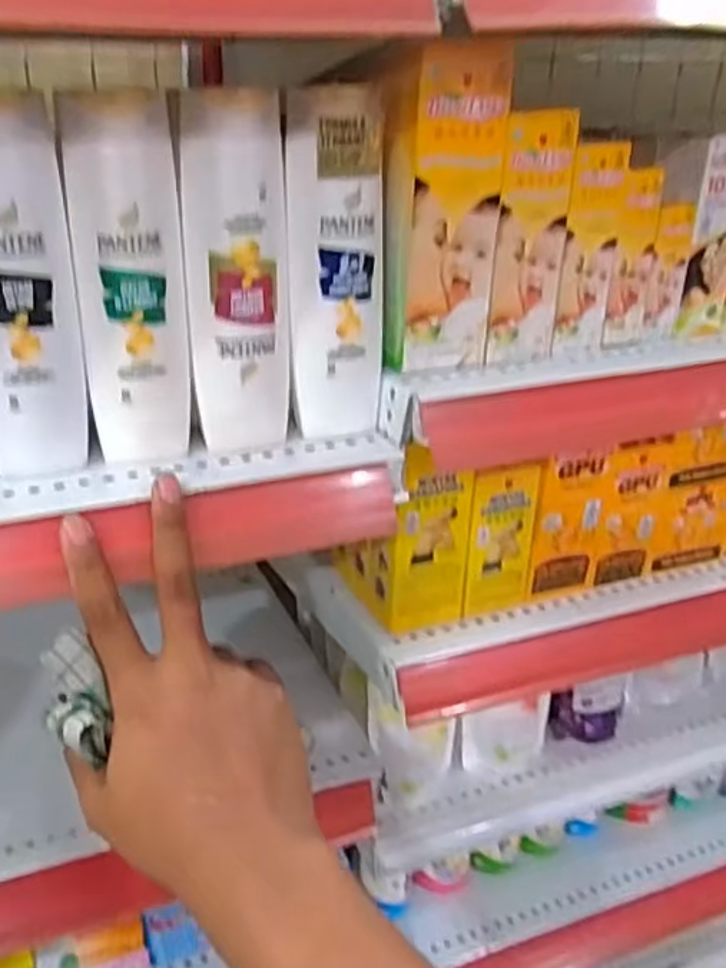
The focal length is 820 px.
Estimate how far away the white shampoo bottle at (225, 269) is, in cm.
43.1
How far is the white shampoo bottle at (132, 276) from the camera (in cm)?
41.9
